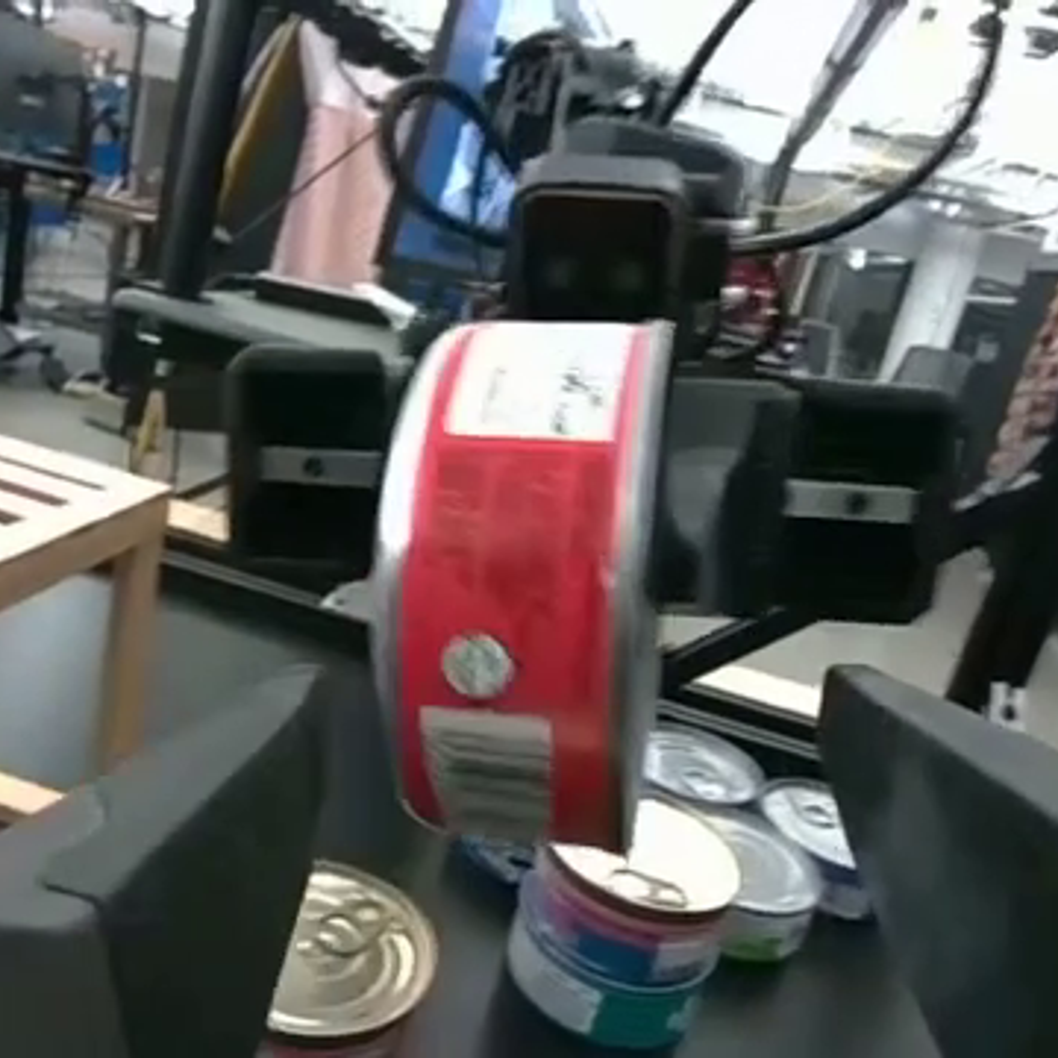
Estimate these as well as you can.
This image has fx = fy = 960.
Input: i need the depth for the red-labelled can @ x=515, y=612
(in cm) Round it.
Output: 13cm.
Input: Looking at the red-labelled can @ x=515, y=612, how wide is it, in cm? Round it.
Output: 4cm.
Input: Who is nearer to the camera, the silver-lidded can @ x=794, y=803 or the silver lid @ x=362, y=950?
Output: The silver lid.
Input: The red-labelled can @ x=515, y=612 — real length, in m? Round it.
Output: 0.08m.
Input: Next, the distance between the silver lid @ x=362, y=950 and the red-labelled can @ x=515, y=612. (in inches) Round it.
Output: 10in.
